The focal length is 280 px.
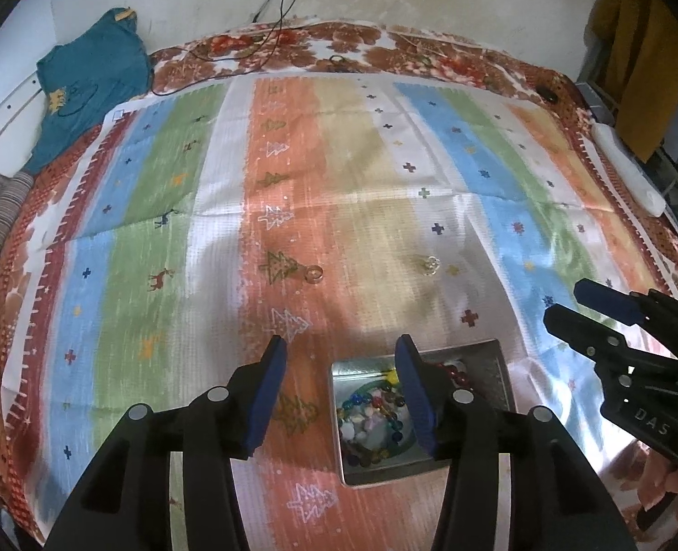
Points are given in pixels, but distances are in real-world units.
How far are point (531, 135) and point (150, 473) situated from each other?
2.649ft

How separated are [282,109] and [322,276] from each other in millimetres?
342

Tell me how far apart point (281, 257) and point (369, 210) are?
120 mm

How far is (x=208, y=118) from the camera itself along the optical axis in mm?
412

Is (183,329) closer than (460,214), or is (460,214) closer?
(183,329)

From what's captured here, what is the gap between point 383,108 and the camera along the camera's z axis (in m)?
0.460

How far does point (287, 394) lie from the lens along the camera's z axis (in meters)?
0.225

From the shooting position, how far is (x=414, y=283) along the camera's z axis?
29.2cm

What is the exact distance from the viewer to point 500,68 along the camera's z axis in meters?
0.636

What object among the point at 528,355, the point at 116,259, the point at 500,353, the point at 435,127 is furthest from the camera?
the point at 435,127

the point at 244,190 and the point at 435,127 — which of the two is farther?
the point at 435,127

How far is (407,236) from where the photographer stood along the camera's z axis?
12.55 inches

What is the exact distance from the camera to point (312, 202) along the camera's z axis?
33.4cm

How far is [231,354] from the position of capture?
23.4 centimetres

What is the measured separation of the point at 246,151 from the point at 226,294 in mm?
231

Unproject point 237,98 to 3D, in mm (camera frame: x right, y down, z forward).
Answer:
(-200, -347, 446)

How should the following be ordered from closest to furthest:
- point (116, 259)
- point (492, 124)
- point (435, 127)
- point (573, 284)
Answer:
1. point (116, 259)
2. point (573, 284)
3. point (435, 127)
4. point (492, 124)

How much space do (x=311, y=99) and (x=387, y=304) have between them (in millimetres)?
417

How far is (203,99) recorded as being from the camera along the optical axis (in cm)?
44.9

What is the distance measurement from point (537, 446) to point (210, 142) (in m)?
0.488

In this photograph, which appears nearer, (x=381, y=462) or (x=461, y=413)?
(x=461, y=413)

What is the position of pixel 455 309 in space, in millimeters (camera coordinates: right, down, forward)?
(123, 37, 279)

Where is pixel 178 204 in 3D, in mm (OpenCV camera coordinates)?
(-207, -91, 314)
